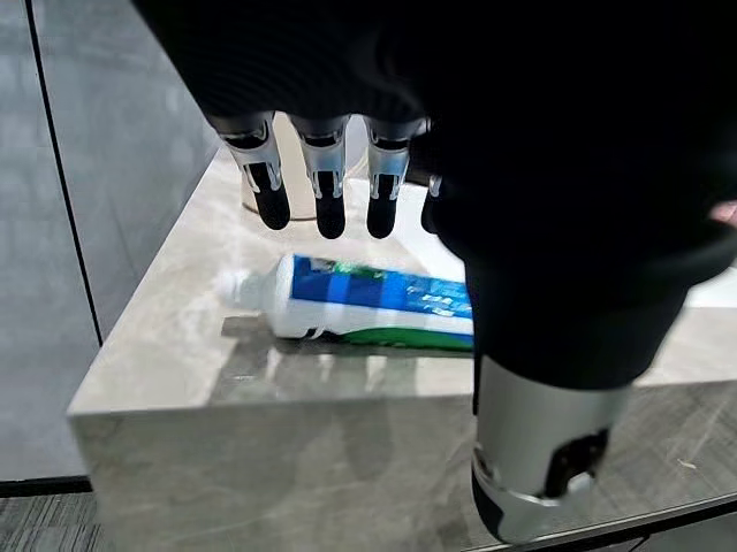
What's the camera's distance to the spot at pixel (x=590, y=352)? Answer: Around 2.9 inches.
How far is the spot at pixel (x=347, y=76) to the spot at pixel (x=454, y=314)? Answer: Around 6.2 inches.
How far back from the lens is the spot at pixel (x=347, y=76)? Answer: Around 2.6 inches.
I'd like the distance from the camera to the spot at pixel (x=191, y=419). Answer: Around 6.1 inches.
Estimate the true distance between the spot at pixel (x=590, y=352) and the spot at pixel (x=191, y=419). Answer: Around 5.9 inches.
